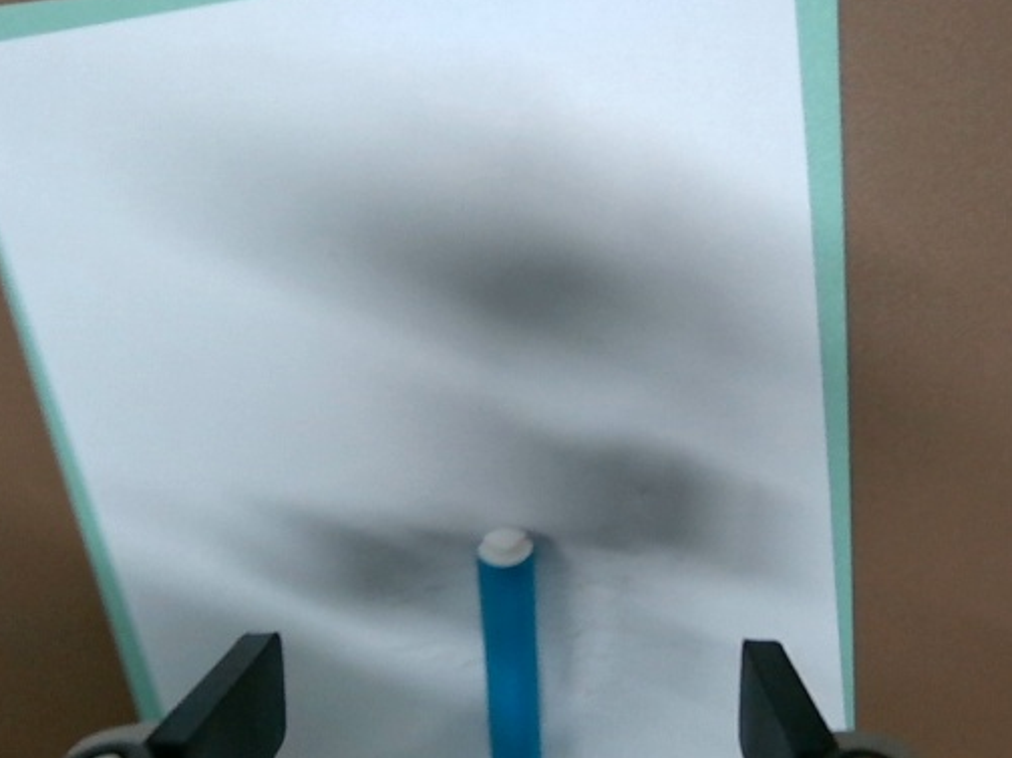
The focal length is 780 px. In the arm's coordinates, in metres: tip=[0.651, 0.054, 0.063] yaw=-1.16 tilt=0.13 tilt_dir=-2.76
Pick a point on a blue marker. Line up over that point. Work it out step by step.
Blue marker: at (506, 557)
Spot straight below the gripper: (530, 537)
Offset right in the picture ≈ -0.006 m
Offset up in the picture ≈ -0.004 m
Picture right, in the arm's axes = (cos(yaw), sin(yaw)) = (cos(-1.16), sin(-1.16)) = (0.399, -0.917)
Picture up, in the arm's axes = (-sin(yaw), cos(yaw)) = (0.917, 0.399)
Move = offset right · picture right + offset up · picture up = -0.006 · (0.399, -0.917) + (-0.004) · (0.917, 0.399) = (-0.006, 0.004) m
Goal = tip + move = (0.651, 0.054) + (-0.006, 0.004) = (0.645, 0.058) m
Length of the move = √((-0.006)² + 0.004²) = 0.007 m
Lined up before moving (within 0.02 m)? 0.007 < 0.02, so yes
